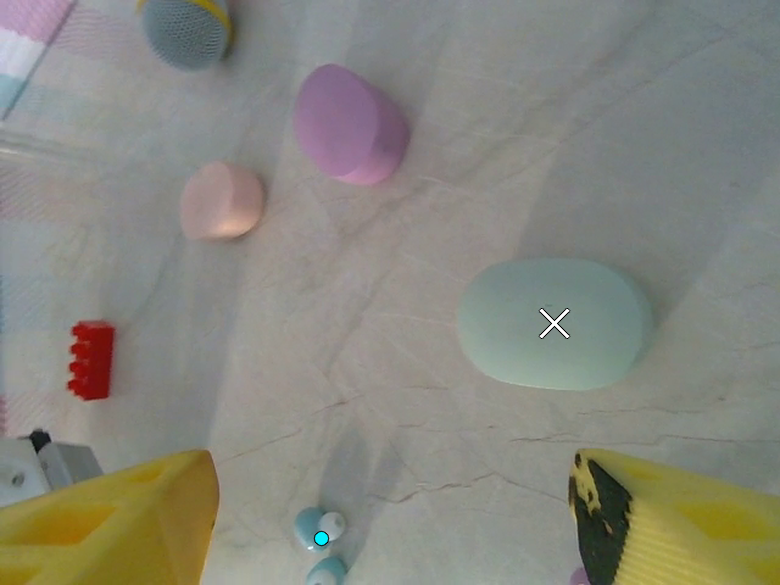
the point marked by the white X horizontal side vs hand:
Right
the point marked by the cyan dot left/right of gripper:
Left
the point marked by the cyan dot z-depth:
0.228 m
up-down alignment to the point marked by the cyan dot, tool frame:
Down 0.133 m
